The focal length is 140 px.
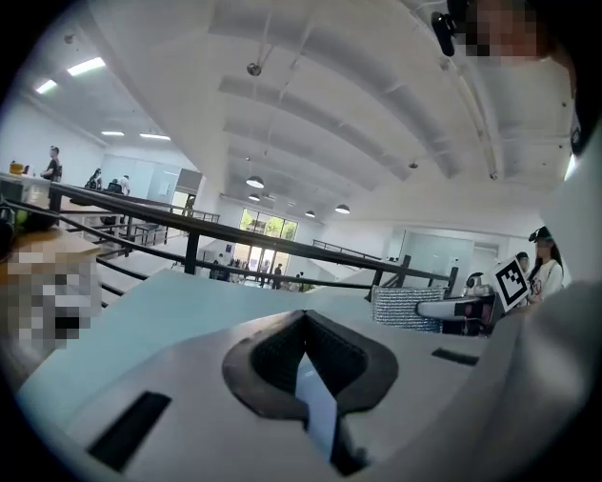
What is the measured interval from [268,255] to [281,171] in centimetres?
396.5

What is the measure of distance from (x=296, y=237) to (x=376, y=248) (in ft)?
11.850

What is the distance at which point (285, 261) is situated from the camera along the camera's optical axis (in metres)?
7.069

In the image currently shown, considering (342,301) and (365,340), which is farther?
(342,301)

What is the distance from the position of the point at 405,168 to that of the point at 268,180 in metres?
5.283

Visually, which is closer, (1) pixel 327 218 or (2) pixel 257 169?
(2) pixel 257 169

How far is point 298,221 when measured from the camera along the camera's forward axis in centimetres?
705.1

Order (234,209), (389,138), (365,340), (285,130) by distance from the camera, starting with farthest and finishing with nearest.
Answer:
(234,209) > (285,130) > (389,138) > (365,340)

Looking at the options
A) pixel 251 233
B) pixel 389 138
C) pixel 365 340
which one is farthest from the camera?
pixel 389 138

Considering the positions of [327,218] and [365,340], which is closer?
[365,340]

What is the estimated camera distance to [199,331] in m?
0.316

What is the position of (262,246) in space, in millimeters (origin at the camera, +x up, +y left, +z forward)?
(-31, 228, 827)

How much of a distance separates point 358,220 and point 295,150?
355.5 cm

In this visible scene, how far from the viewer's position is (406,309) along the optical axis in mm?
188

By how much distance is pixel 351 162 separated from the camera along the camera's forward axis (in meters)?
4.063

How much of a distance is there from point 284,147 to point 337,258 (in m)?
4.384

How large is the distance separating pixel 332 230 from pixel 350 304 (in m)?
6.149

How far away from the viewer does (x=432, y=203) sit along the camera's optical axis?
3.041m

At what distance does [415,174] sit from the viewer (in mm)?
3479

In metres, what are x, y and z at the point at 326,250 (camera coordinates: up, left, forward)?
(-0.064, -0.177, 0.992)

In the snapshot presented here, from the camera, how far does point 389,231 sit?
4.580 meters

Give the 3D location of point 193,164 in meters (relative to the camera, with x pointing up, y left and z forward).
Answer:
(2.080, 2.933, 3.066)

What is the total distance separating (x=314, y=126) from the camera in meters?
2.989
